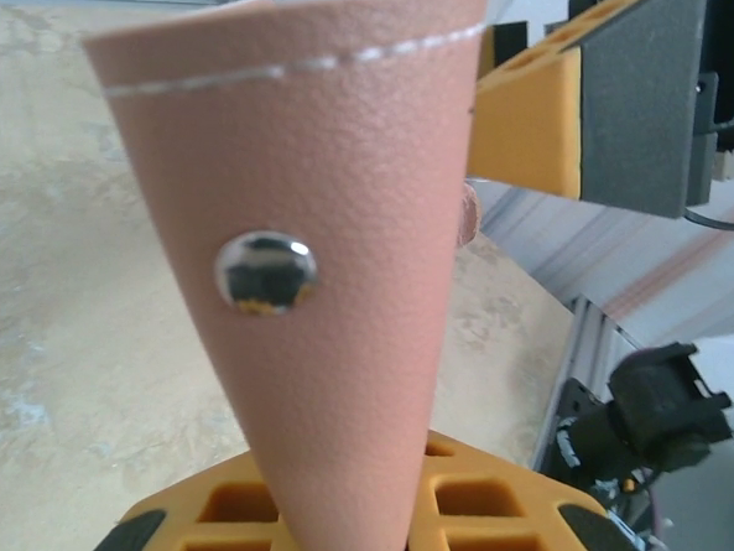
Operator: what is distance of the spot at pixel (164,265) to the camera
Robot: Around 15 in.
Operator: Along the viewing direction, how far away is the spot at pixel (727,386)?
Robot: Around 15 in.
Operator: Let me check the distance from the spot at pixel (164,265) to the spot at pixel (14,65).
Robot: Around 10 in.
